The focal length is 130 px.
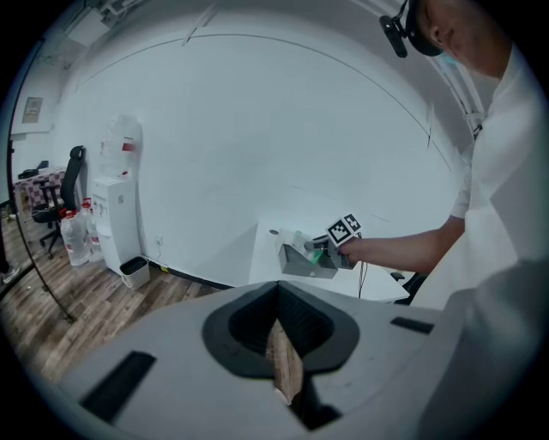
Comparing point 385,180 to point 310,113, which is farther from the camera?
point 385,180

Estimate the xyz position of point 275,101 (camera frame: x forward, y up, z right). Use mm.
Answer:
(648, 739, 5)

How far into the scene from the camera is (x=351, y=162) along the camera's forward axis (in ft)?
2.615

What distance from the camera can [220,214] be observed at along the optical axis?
0.851m

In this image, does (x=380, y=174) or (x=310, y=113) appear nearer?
(x=310, y=113)

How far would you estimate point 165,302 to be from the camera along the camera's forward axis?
723 mm

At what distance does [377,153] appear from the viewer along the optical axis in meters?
0.775

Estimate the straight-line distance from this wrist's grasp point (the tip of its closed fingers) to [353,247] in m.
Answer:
0.313

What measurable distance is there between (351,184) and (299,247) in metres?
0.686

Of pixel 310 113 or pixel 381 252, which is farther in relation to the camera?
pixel 310 113

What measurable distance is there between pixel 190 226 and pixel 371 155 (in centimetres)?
145.1

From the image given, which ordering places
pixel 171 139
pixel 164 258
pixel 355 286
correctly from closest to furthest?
pixel 355 286 < pixel 171 139 < pixel 164 258

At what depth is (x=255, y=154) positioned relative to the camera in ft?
2.469

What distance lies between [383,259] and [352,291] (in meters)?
0.253

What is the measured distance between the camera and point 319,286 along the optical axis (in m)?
0.442

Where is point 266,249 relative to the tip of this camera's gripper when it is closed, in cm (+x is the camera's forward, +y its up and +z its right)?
(48.1, -8.8, -4.9)

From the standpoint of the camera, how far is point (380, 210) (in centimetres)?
93.4

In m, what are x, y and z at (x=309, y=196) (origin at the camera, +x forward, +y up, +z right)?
(0.861, 0.158, 0.233)

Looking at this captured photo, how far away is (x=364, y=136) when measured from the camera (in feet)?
2.406

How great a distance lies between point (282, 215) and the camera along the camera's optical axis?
0.890 m

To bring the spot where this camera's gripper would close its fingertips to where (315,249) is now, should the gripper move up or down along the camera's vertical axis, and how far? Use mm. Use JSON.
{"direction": "down", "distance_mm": 51}

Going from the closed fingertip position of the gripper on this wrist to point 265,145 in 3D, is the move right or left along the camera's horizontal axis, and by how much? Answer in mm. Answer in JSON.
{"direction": "left", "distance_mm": 67}

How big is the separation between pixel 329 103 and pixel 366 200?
76.2 cm

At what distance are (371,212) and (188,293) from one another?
1672mm

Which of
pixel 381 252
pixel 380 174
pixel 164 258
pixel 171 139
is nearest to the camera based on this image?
pixel 381 252

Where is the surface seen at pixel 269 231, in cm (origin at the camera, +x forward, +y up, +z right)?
(78.7, -7.5, -3.2)

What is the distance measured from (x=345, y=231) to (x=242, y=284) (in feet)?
3.373
